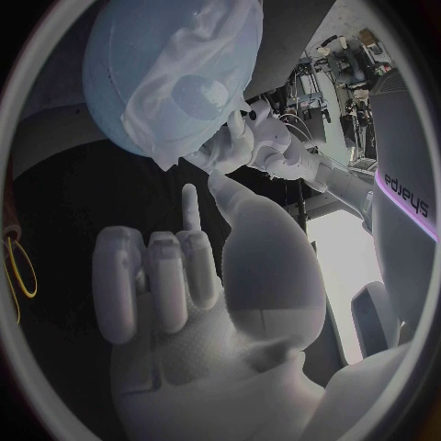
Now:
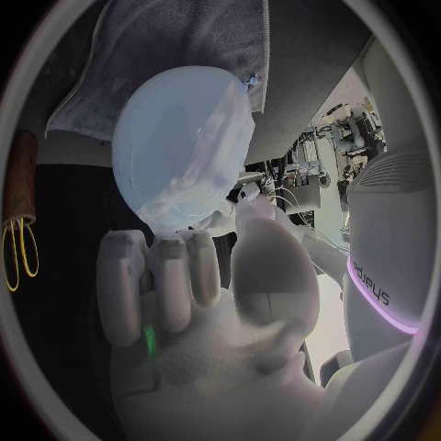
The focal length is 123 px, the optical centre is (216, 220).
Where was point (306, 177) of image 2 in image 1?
[308, 111]
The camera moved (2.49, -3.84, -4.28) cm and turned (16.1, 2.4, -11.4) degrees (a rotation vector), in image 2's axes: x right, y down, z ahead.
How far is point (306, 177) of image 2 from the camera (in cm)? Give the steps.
Match in image 1: (308, 111)
Lens distortion: too large to triangulate
Depth ≈ 120.9 cm
